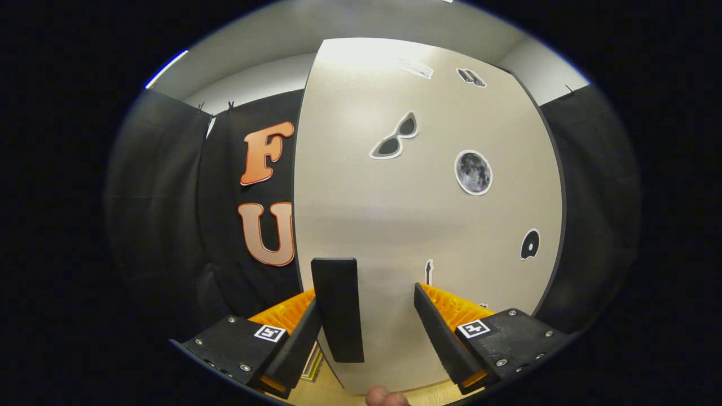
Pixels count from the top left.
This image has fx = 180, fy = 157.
<question>what is distance of the surface at x=244, y=279 to the camera
(Unit: inches)</question>
<answer>The depth is 24.7 in.</answer>
<question>Where along the depth axis is the surface at x=220, y=183, counting from the camera (inches)?</question>
<answer>Close to 25.2 in.</answer>
<question>Find the depth of the surface at x=249, y=197. (Unit: inches)</question>
<answer>25.3 in from the camera.</answer>
<question>camera to the surface at x=230, y=279 distance pls
(Unit: inches)</question>
<answer>It's 24.3 in away.</answer>
<question>Calculate the distance from the surface at x=249, y=228 to the surface at x=251, y=316. (Unit: inches)</question>
<answer>Roughly 20.3 in in a straight line.</answer>
